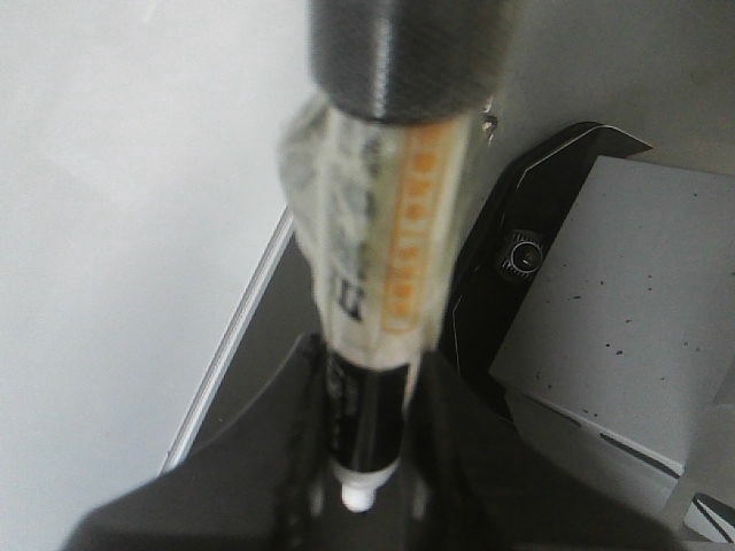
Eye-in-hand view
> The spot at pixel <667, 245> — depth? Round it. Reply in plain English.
The camera is 26 inches from the spot at pixel <667, 245>.
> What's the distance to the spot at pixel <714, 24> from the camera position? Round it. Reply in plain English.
Somewhere near 41 inches.
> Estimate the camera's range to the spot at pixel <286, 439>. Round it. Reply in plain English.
It's roughly 3 inches from the lens.
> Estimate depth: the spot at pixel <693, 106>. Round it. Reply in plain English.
41 inches or so.
